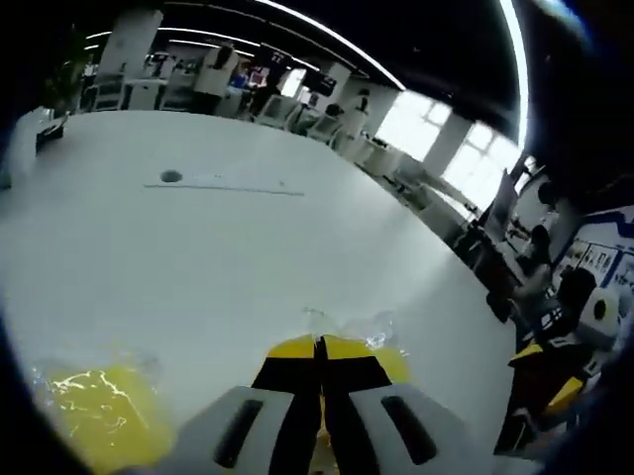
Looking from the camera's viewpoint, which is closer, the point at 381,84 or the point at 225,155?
the point at 225,155

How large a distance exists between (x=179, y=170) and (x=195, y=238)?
17.6 centimetres

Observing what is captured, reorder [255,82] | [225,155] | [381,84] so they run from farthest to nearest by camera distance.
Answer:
1. [381,84]
2. [255,82]
3. [225,155]

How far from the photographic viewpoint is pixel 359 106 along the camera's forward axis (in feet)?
9.58

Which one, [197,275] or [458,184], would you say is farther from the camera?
[458,184]

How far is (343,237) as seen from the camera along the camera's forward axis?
0.34 m

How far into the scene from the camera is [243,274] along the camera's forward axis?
199mm

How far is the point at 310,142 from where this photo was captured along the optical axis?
2.950ft

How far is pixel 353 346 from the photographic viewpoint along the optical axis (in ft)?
0.30

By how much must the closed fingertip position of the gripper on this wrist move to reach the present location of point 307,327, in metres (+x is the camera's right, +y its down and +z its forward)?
(-0.010, 0.034, 0.060)

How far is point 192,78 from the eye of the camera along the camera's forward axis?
1.77 metres

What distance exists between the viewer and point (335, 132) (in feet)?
9.71

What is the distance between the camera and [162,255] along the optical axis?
0.17 m

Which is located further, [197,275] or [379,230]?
[379,230]

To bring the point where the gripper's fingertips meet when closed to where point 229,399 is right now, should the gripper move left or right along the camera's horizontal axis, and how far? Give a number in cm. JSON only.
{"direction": "left", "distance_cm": 2.6}

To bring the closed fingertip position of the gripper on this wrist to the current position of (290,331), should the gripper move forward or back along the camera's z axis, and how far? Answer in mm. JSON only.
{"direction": "forward", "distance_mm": 49}

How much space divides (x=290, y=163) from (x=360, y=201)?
0.674 ft

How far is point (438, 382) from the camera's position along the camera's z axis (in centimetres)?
17.5

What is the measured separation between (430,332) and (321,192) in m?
0.34

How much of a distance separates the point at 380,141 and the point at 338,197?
502.1cm

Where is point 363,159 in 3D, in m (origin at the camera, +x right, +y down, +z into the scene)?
(0.993, -1.823, 4.643)

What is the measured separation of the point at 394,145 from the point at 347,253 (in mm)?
5535

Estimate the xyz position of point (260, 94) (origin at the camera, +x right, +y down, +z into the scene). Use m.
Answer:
(-0.762, -1.792, 2.111)

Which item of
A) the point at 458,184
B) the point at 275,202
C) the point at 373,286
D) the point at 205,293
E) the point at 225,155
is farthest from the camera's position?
the point at 458,184

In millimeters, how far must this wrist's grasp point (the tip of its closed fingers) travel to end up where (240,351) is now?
73

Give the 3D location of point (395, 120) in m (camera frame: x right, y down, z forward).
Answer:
(2.008, -3.138, 4.744)

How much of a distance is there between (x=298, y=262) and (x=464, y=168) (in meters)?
5.05
